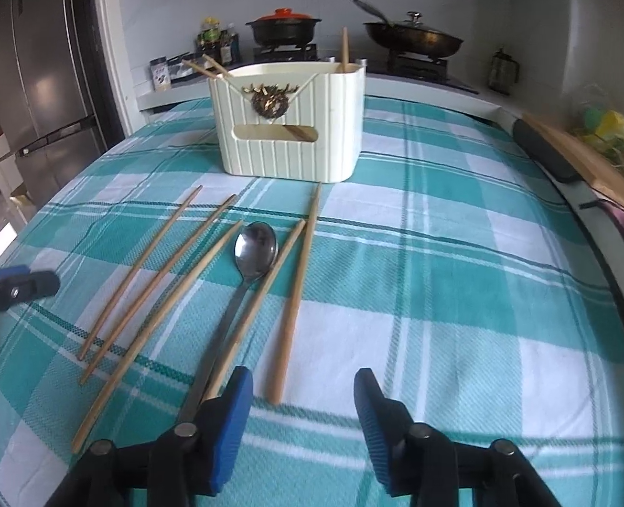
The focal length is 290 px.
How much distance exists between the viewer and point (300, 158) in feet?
1.014

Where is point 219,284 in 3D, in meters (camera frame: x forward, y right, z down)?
(0.217, -0.071, 0.022)

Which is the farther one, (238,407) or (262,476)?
(262,476)

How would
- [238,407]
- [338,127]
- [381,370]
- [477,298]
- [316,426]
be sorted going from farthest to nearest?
[338,127] → [477,298] → [381,370] → [316,426] → [238,407]

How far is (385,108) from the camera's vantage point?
0.582m

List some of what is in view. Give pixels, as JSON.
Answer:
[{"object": "black pot", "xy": [284, 25]}, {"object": "pan", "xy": [412, 39]}]

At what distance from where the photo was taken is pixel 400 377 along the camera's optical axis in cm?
16.0

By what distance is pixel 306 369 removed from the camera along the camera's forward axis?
16.5 cm

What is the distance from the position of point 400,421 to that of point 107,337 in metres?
0.212

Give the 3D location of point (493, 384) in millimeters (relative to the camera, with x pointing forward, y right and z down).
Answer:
(150, 119, 80)

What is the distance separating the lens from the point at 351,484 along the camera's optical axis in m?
0.114

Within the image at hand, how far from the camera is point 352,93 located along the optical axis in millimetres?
262

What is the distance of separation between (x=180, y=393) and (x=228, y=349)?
4.2 centimetres

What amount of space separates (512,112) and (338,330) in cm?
71.8

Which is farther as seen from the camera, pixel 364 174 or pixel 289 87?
pixel 364 174

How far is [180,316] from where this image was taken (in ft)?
0.634

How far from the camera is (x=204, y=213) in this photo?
28.8 cm

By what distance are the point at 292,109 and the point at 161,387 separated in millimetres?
268
